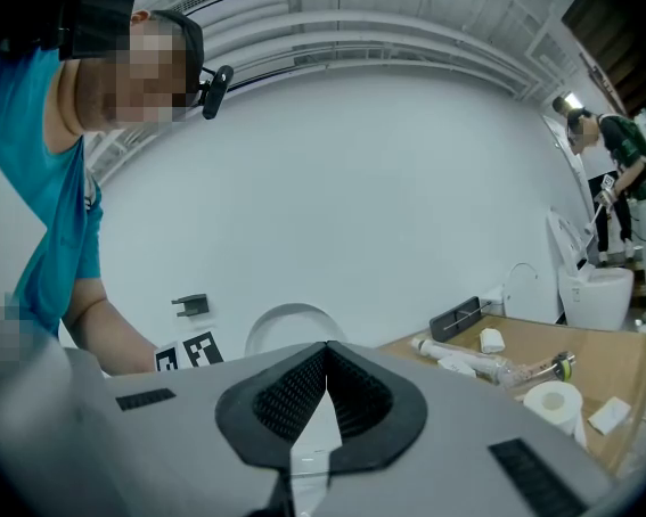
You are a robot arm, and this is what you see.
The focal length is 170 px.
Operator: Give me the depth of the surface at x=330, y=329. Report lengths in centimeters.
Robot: 53.5 centimeters
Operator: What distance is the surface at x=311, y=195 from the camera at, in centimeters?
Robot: 81.8 centimeters
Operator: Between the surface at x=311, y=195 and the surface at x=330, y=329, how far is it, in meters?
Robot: 0.619 meters
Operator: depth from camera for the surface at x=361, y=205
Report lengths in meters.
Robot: 0.806 meters
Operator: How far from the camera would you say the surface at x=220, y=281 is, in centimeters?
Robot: 79.4 centimeters
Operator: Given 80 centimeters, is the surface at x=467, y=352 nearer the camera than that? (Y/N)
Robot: Y
